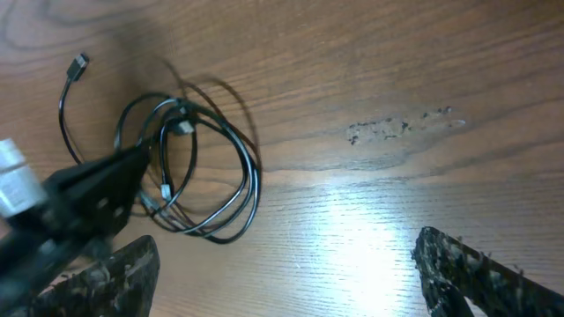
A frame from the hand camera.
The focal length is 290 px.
- Nearer to camera: pixel [389, 56], or pixel [191, 42]? Reply in plain English.
- Pixel [389, 56] is closest.
- Does pixel [260, 281] fall at a range of less than 68 cm from the camera?
- yes
- Range to pixel [54, 201], in cm? No need to be exact. Reply in plain English.
- 24 cm, roughly.
